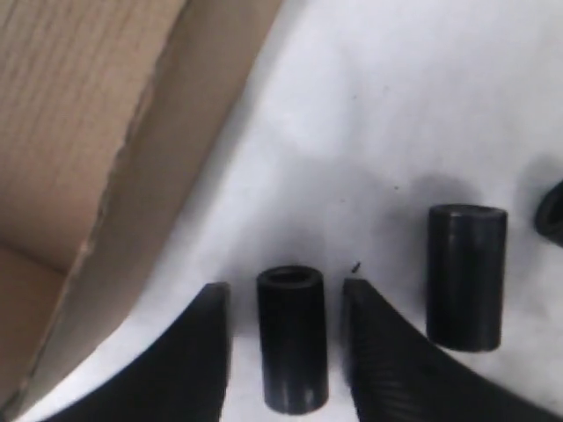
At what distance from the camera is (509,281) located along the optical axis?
0.400 feet

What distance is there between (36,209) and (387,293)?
0.340 feet

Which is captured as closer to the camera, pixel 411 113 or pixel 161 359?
pixel 161 359

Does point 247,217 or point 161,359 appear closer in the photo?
point 161,359

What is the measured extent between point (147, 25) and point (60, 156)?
44mm

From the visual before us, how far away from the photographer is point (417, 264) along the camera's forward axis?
0.403 ft

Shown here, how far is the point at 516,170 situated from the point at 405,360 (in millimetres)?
68

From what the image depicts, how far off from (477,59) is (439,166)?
0.097ft

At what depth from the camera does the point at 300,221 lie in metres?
0.123

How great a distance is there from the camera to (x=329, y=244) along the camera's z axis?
0.405 ft

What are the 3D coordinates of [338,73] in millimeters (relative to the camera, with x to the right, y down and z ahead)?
(15, -32, 118)

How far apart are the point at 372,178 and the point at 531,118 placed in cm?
4.4

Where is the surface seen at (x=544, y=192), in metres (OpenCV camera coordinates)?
(0.071, 0.000, 0.118)

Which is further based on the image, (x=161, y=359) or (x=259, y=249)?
(x=259, y=249)

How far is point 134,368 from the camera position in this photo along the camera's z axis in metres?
0.077

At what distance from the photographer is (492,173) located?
0.389ft

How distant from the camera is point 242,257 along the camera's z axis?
125mm

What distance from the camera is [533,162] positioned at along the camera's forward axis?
11.8 centimetres

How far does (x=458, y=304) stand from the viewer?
0.345ft

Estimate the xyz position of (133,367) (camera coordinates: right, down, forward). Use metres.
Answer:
(-0.026, 0.031, 0.077)
